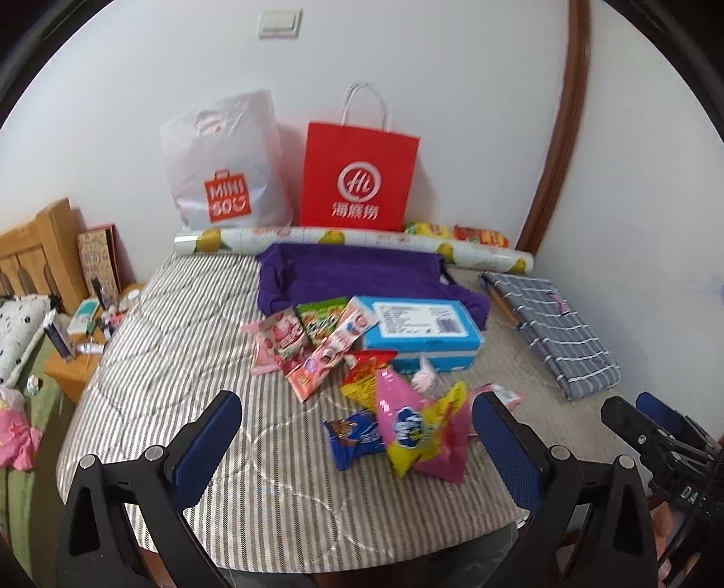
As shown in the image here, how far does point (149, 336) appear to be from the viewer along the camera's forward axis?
0.319 metres

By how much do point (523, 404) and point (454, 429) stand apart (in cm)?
16.0

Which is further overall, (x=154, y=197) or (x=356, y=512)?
(x=154, y=197)

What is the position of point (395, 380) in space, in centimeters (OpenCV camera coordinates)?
(3.5, 6.1, 24.6)

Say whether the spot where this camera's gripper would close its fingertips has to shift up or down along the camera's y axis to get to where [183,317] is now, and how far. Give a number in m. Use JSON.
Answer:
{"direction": "up", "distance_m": 0.029}

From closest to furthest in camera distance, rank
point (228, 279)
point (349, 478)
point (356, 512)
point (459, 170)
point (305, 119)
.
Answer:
point (356, 512) < point (349, 478) < point (228, 279) < point (305, 119) < point (459, 170)

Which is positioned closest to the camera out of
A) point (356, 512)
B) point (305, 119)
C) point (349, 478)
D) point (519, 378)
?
point (356, 512)

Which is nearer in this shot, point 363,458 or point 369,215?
point 363,458

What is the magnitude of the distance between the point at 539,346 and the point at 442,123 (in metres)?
0.542

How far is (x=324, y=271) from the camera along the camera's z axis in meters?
0.506

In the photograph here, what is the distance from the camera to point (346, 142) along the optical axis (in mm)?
458

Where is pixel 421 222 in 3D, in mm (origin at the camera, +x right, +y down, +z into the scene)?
(173, -245, 710)

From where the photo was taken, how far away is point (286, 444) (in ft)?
0.823

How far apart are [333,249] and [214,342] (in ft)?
0.955

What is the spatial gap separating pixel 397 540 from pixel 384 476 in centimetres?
6.8

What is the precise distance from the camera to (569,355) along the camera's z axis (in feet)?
1.276

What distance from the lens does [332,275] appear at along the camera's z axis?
49.8 centimetres

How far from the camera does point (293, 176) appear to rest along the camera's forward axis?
1.904 ft

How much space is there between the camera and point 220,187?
44.7cm

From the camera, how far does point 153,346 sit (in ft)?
1.011

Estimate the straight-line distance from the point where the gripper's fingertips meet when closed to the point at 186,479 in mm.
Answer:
88

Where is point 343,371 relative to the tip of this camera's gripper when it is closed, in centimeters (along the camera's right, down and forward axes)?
(-1.6, 3.7, 20.9)

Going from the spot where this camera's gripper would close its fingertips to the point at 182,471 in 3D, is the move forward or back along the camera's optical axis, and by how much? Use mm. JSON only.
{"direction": "back", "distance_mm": 73}

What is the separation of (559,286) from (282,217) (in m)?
0.772

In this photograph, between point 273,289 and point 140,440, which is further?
point 273,289

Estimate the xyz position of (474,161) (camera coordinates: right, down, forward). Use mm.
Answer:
(309, -398, 606)

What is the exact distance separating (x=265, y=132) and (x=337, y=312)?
36.2cm
